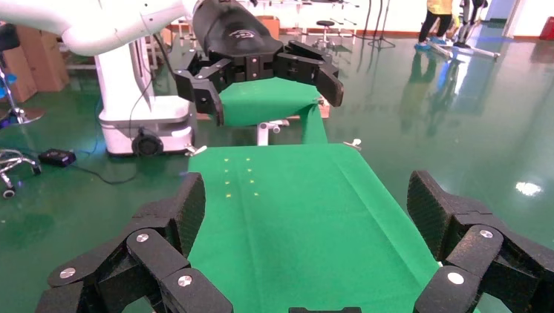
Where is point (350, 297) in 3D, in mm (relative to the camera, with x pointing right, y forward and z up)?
(140, 603, -267)

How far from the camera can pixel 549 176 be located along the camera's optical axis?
1929mm

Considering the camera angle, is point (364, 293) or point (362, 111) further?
point (362, 111)

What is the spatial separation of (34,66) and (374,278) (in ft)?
10.353

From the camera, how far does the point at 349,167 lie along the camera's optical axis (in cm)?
99.6

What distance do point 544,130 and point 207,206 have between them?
2.788 meters

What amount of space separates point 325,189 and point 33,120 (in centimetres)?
243.0

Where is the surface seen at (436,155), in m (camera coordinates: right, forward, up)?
(1.073, 2.141, 0.007)

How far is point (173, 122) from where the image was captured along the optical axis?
1.999 m

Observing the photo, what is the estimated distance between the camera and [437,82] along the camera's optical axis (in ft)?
10.795

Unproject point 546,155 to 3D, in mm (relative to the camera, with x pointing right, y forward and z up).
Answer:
(1844, 2136, 8)

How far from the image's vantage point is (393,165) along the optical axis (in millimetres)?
2047

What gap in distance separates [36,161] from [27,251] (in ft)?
2.456

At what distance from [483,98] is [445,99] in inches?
14.92

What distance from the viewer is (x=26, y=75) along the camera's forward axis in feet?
8.699

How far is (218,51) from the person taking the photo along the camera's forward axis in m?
0.296

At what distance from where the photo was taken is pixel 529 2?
4.623 meters

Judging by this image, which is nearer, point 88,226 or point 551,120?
point 88,226

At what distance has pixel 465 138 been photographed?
7.647 feet

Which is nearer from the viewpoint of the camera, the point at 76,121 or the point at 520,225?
the point at 520,225

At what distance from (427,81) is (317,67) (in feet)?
11.244

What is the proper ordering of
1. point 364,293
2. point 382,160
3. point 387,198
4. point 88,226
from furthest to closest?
point 382,160, point 88,226, point 387,198, point 364,293

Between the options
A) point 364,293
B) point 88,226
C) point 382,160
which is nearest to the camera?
point 364,293
